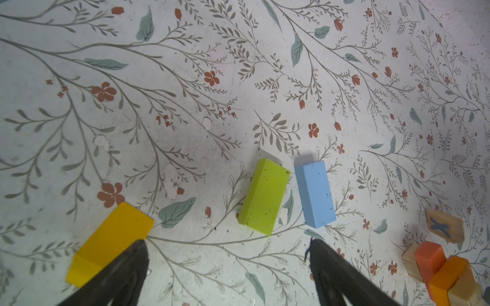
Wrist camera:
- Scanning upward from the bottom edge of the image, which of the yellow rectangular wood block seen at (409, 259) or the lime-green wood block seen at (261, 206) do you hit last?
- the lime-green wood block
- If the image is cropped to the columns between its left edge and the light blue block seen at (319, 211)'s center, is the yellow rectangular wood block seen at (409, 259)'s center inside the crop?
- no
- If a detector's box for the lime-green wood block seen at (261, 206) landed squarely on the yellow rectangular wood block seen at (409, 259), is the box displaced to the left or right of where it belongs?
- right
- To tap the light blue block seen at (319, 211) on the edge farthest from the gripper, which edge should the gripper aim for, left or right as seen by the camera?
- right
